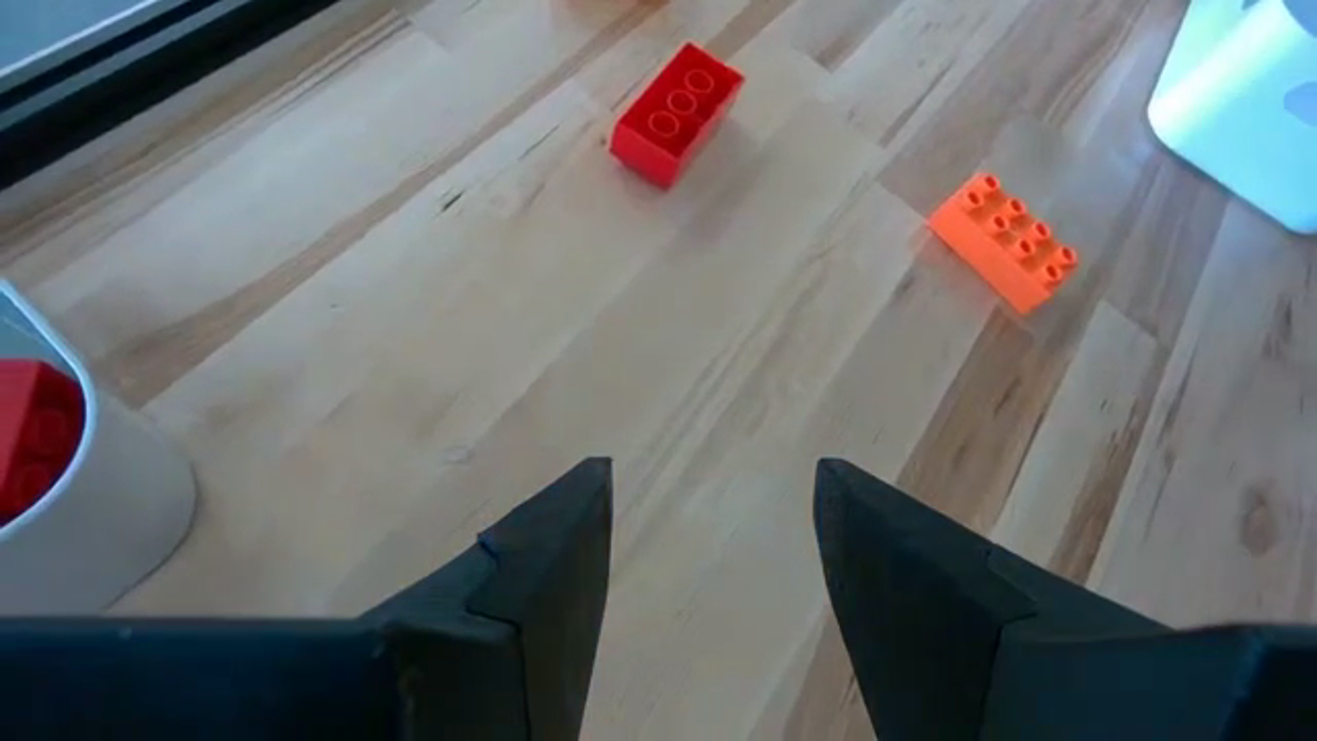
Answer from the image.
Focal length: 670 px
**Question:** If the red block at (669, 122) tows the small orange rectangular plastic brick at (1009, 245) behind it, which way is the pair heading in the image, right or left?
a. left b. right
**Answer:** a

**Question:** In the horizontal range covered by the small orange rectangular plastic brick at (1009, 245) and the red block at (669, 122), is the red block at (669, 122) at the left or right end?
a. right b. left
**Answer:** b

